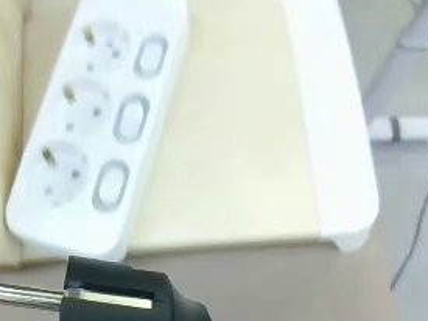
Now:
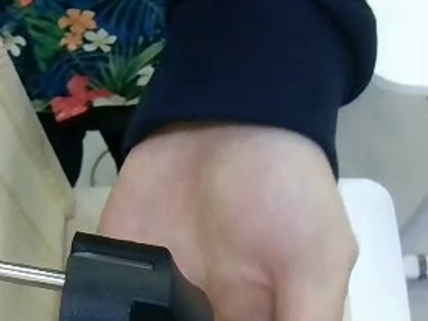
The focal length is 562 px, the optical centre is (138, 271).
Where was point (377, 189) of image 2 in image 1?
out of view
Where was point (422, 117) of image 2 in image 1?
out of view
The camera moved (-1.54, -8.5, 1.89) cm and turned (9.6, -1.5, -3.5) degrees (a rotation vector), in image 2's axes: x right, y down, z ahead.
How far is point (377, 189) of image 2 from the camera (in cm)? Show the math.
Match in image 1: out of view, so can't triangulate
Depth by eye ~ 36.2 cm
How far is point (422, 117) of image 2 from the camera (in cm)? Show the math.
Match in image 1: out of view, so can't triangulate
Depth by eye ~ 142.5 cm
